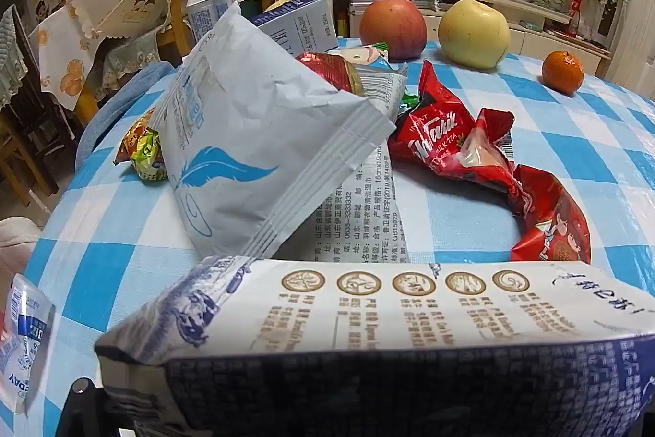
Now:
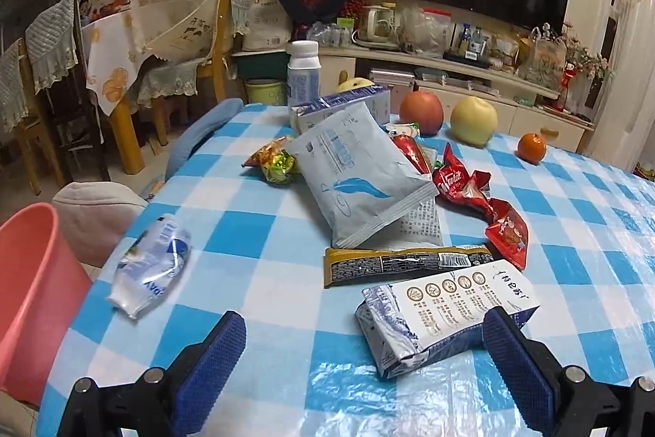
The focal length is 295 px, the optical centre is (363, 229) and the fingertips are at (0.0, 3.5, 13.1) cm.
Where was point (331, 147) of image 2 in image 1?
[182, 99]
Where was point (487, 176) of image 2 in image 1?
[507, 119]
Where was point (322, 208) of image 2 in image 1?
[184, 221]
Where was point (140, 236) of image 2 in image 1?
[4, 308]
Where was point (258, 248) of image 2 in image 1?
[106, 312]
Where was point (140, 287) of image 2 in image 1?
[8, 382]
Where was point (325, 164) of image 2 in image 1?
[175, 134]
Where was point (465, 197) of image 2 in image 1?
[466, 167]
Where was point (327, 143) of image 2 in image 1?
[178, 95]
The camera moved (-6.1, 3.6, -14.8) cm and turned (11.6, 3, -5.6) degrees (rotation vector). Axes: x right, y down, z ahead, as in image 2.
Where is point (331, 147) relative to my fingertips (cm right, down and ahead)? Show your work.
Same point in image 1: (182, 99)
Lens distortion: too large to triangulate
Depth by eye ≈ 26.8 cm
Right of the camera ≈ -3.0 cm
Down from the camera ≈ -7.7 cm
From the fingertips = (right, down, depth) − fingertips = (-3.0, -7.7, 26.8) − (0.0, 3.5, 13.1) = (-3.0, -11.2, 13.7) cm
Between the fingers? no
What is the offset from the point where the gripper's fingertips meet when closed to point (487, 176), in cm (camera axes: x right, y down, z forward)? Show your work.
Same point in image 1: (507, 119)
Lens distortion: too large to triangulate
Depth by eye ≈ 31.2 cm
Right of the camera ≈ 14.3 cm
Down from the camera ≈ -6.0 cm
From the fingertips = (right, down, depth) − fingertips = (14.3, -6.0, 31.2) − (0.0, 3.5, 13.1) = (14.3, -9.5, 18.1) cm
Between the fingers? no
